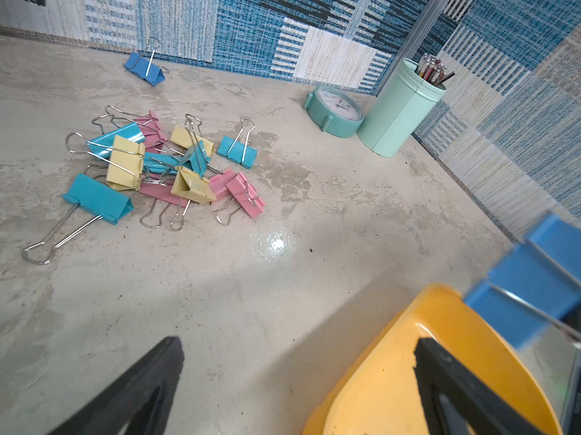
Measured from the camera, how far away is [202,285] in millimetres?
239

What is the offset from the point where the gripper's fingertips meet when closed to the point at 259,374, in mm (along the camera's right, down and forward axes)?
(-31, 78, 117)

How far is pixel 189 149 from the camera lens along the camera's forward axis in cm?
30.2

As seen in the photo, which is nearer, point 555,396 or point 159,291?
point 159,291

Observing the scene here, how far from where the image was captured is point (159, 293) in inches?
8.71

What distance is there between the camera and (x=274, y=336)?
0.236m

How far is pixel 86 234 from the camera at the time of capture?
0.228m

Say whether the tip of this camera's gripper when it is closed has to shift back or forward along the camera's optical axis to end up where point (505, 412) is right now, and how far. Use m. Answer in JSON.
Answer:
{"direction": "back", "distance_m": 0.038}

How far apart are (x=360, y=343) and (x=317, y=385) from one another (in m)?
0.065

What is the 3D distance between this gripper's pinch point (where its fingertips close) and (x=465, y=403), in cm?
5.3

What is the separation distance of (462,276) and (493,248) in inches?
6.52

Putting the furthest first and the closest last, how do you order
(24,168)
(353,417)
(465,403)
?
1. (24,168)
2. (353,417)
3. (465,403)

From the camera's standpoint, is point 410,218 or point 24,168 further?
point 410,218

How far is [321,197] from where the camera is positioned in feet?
1.237

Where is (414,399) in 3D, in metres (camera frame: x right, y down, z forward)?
(0.126, 0.172, 0.246)

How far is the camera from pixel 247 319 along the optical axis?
236 millimetres

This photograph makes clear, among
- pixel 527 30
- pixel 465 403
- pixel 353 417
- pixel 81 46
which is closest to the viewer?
pixel 465 403

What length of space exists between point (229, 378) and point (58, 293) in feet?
0.480

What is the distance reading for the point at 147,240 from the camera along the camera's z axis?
0.244 metres

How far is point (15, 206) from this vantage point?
0.220m

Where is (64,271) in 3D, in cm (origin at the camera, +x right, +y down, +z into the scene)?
(-18.2, 4.1, 20.6)

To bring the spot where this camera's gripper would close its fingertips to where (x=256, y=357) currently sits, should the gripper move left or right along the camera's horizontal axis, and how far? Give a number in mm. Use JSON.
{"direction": "left", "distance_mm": 34}

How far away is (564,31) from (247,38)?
64.0 centimetres

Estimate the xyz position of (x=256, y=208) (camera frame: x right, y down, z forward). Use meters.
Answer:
(-0.041, -0.011, 0.305)

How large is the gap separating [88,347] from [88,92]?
11.81 inches

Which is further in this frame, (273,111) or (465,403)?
(273,111)

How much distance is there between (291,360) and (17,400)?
0.183 meters
